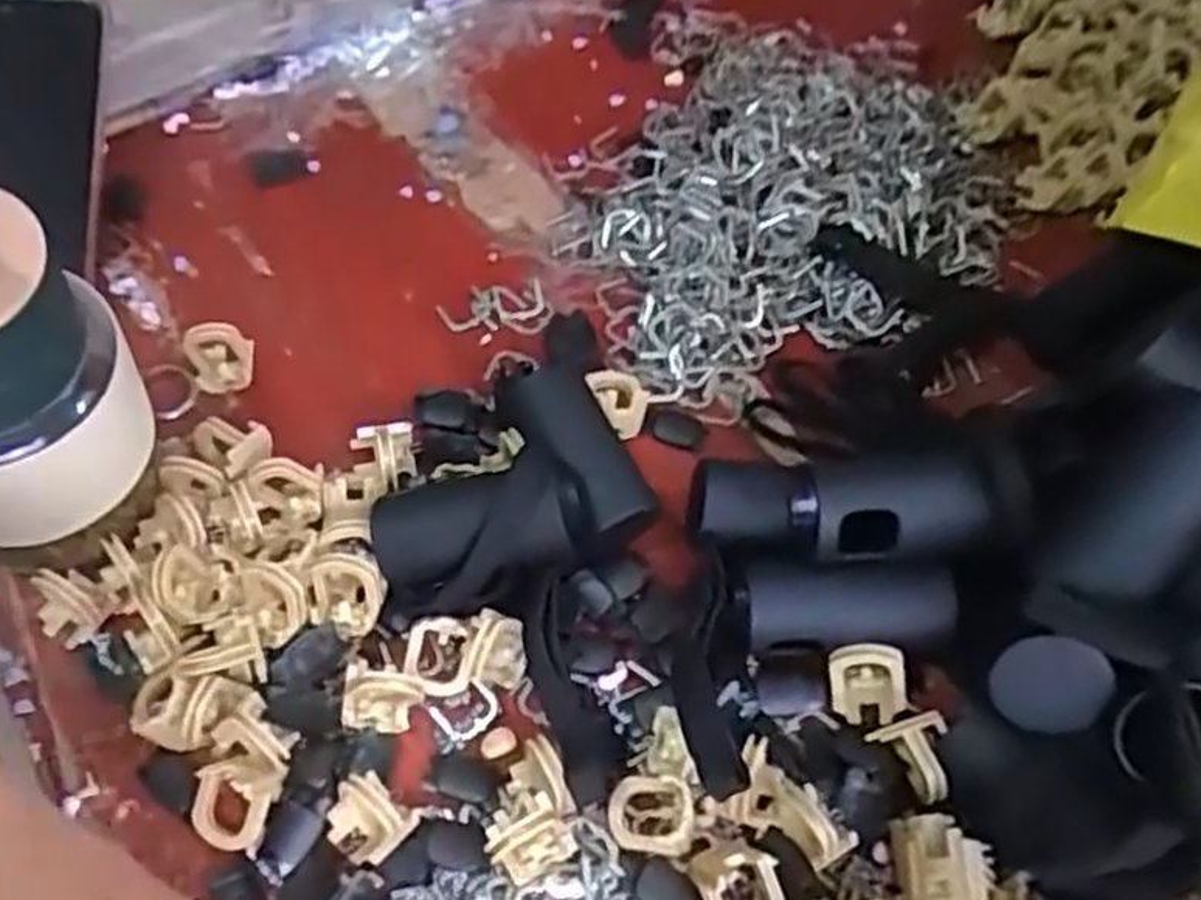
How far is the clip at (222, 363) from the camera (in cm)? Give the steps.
Edge pixels: (218, 321), (218, 396)
True span ~ 2.8 cm
Span in the image = 396 - 321 = 75 px
Focal length ~ 1000 px
Depth = focal length * true span / span in the image = 1000 * 2.8 / 75 = 37.3 cm
